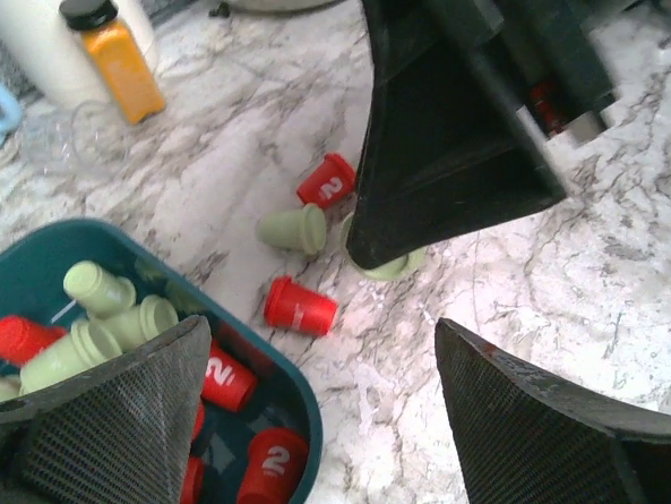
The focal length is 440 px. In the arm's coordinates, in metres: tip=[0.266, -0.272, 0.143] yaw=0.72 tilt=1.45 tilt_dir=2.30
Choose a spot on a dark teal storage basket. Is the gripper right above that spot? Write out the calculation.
Dark teal storage basket: pixel (20, 283)
Going straight down, the gripper lands at: (339, 427)
Error right in the image ~ -0.205 m
Error up in the image ~ 0.086 m
Image right, in the arm's axes = (cos(yaw), sin(yaw)) = (cos(0.72), sin(0.72)) = (0.752, 0.659)
Image up, in the arm's axes = (-sin(yaw), cos(yaw)) = (-0.659, 0.752)
Move = error right * image right + error up * image up = -0.205 * (0.752, 0.659) + 0.086 * (-0.659, 0.752) = (-0.211, -0.070) m
Goal = tip + move = (0.266, -0.272) + (-0.211, -0.070) = (0.055, -0.342) m
Distance to move = sqrt((-0.211)**2 + (-0.070)**2) = 0.222 m
Lined up (within 0.02 m)? 0.222 >= 0.02, so no
